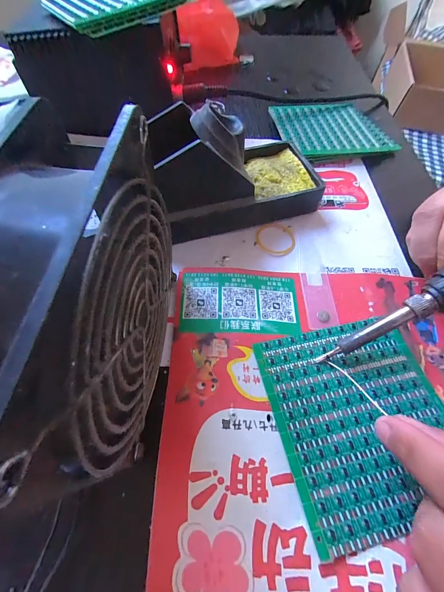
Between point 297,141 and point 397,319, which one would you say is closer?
point 397,319

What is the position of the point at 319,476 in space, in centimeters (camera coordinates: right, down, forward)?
(4.8, 8.9, 14.0)

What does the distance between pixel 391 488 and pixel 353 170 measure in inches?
10.10

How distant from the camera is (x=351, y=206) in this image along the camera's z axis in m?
0.243

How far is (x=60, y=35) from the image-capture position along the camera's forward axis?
0.682ft

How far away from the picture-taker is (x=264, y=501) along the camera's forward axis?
0.442 ft

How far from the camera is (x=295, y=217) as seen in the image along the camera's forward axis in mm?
231

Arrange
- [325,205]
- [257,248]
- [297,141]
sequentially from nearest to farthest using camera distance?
[257,248] < [325,205] < [297,141]

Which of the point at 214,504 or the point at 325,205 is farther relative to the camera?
the point at 325,205

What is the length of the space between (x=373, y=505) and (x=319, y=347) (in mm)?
77

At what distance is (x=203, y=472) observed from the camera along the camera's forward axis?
13.6 centimetres

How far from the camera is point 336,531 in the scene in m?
0.130

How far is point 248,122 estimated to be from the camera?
32.9 cm

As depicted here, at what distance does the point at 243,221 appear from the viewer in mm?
217

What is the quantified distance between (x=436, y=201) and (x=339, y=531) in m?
0.187

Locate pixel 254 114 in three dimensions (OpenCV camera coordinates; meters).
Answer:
(0.040, -0.224, 0.320)

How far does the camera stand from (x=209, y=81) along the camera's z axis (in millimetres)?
357

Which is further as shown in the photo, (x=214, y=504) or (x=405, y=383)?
(x=405, y=383)

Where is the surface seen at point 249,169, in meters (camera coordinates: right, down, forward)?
(0.024, -0.113, 0.234)

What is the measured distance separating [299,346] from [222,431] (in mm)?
68

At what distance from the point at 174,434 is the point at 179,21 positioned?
17.92 inches

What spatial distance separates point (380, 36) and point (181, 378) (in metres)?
1.806

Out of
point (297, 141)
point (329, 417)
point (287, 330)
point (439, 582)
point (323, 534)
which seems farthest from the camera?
point (297, 141)
